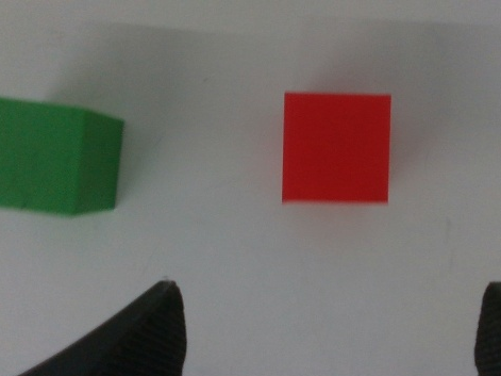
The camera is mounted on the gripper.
<question>To nest the red cube near 336,147 onto the green cube near 42,156, which horizontal direction must the red cube near 336,147 move as the camera sees it: right or left?</question>
<answer>left</answer>
<question>Seen from the camera, does reaching the red cube near 336,147 from its left put the hand between the green cube near 42,156 and the red cube near 336,147?</question>
<answer>yes</answer>
